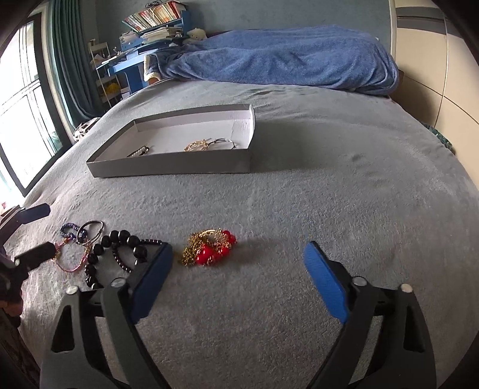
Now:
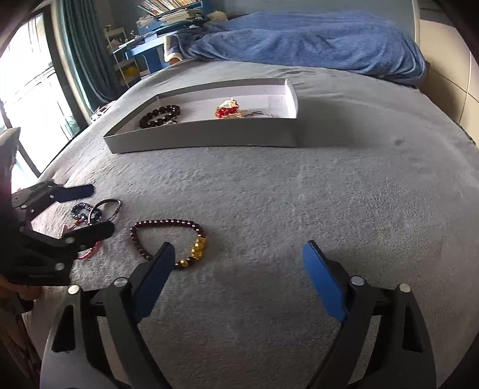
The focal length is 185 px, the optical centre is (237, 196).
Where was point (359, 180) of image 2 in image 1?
[306, 200]
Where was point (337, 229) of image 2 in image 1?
[279, 244]
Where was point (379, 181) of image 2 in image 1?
[327, 198]
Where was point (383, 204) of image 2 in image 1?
[328, 220]
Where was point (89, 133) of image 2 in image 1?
[73, 154]
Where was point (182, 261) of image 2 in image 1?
hidden
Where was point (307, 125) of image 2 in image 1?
[265, 150]
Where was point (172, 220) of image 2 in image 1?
[145, 240]
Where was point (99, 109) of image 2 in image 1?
[81, 126]
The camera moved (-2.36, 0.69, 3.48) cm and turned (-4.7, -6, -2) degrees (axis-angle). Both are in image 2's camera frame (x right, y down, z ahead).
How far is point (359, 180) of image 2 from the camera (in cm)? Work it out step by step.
Match in image 1: (306, 200)
Lens distortion: too large to triangulate
Estimated depth ≈ 15.5 cm
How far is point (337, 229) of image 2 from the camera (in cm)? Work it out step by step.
Match in image 1: (279, 244)
Lens distortion: too large to triangulate
Estimated depth ≈ 12.7 cm
